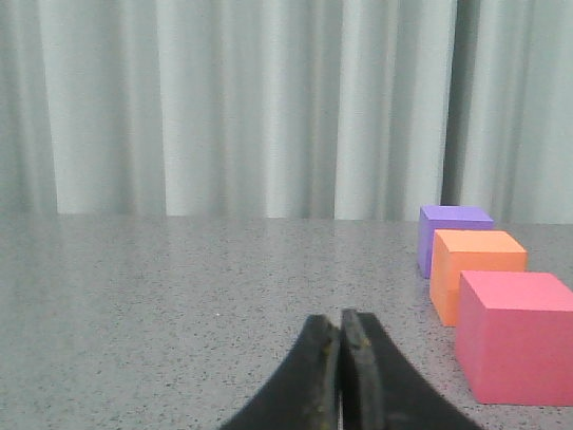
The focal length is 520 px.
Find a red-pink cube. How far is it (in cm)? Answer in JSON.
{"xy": [523, 326], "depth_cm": 29.0}
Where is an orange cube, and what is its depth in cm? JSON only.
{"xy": [479, 250], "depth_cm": 38.6}
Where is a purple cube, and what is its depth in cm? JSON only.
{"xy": [435, 217], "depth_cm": 49.2}
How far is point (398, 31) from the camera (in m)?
0.685
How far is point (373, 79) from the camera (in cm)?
68.9
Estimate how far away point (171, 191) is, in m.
0.707
